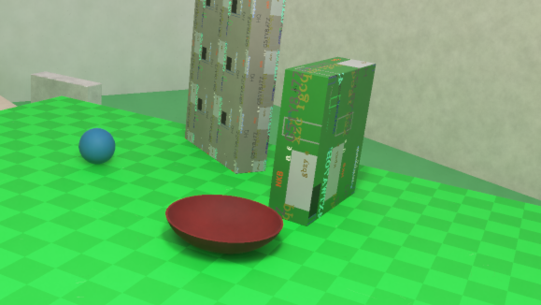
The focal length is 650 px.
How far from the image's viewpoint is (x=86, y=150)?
3.224 feet

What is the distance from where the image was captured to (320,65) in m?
0.893

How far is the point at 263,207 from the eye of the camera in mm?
842

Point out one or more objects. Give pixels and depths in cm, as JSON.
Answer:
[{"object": "bowl", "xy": [223, 223], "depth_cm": 84.2}, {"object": "box", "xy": [234, 74], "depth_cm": 102.8}, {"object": "ball", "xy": [96, 146], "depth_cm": 98.1}]

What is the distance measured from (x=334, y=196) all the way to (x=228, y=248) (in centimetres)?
25.8

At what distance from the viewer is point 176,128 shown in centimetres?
125.5

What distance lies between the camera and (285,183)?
879mm

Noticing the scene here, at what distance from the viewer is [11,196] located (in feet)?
2.797

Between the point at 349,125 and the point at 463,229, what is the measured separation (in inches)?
8.44

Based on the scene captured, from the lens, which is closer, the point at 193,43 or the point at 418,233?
the point at 418,233

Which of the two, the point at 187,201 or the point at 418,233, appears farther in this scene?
the point at 418,233

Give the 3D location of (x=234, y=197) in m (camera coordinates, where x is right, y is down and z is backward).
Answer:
(-0.047, 0.060, -0.859)

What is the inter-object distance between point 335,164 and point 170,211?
251 mm

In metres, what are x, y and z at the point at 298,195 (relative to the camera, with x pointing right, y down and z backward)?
(0.037, 0.056, -0.873)

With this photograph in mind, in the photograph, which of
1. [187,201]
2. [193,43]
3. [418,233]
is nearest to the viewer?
[187,201]

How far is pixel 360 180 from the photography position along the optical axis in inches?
42.82

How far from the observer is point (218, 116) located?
1.082 metres

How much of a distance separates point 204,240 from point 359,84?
336 mm
